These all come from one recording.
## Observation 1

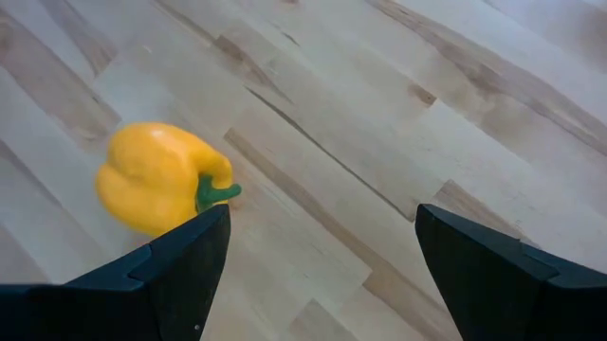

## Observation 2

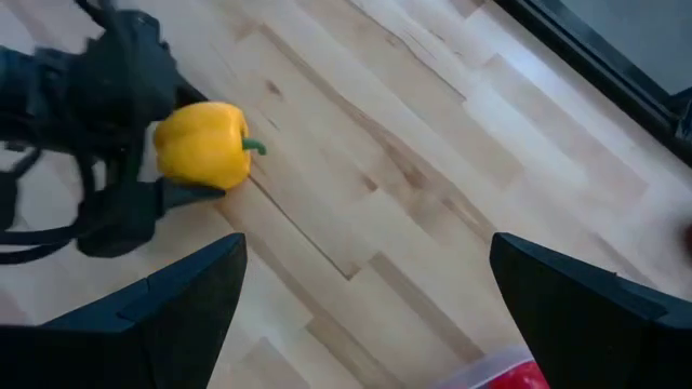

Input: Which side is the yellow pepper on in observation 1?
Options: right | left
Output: left
